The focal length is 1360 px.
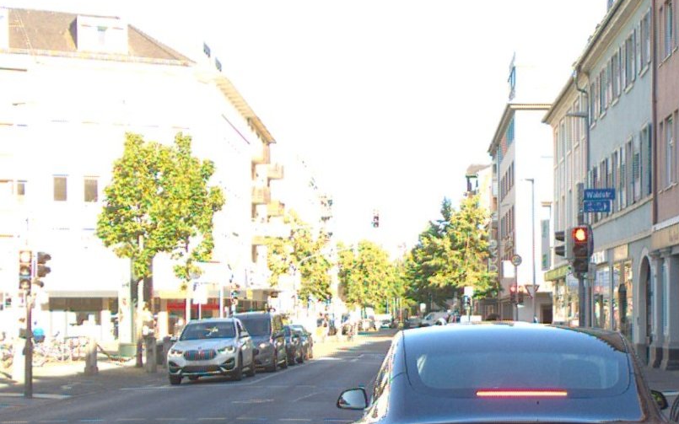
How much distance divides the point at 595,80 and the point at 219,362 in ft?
77.2

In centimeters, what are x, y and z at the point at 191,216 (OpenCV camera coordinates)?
(-562, 17, 5297)

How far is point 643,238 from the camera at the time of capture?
41747mm

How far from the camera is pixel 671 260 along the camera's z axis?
3667 cm

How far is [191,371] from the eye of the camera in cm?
3472

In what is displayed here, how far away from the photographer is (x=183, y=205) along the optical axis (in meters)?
45.2

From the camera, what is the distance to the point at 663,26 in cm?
3867

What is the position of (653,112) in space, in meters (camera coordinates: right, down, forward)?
(9.34, -2.84, 40.24)

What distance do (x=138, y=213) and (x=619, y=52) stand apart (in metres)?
16.9

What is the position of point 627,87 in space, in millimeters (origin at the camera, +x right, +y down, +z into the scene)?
(9514, -3932, 44606)

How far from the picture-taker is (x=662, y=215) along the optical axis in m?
38.2

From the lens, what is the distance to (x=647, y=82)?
41041mm

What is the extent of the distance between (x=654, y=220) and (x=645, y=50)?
18.7 ft

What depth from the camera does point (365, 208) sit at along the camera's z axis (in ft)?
213

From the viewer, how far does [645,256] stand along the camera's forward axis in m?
41.6
